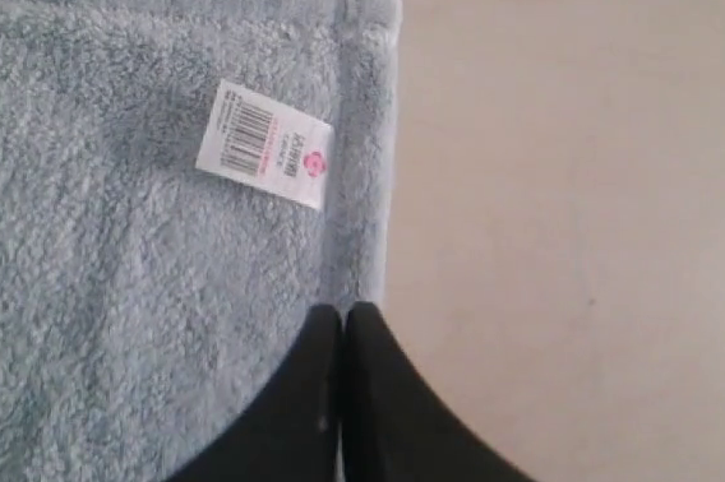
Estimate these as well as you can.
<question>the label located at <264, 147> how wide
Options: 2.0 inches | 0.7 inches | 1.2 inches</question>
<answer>1.2 inches</answer>
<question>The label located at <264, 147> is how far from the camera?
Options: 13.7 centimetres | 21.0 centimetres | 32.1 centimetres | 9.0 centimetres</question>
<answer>21.0 centimetres</answer>
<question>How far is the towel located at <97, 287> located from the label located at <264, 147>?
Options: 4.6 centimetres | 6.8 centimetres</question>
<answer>6.8 centimetres</answer>
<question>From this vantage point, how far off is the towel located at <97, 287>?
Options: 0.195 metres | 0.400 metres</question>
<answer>0.195 metres</answer>
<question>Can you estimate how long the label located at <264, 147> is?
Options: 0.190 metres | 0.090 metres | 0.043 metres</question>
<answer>0.043 metres</answer>
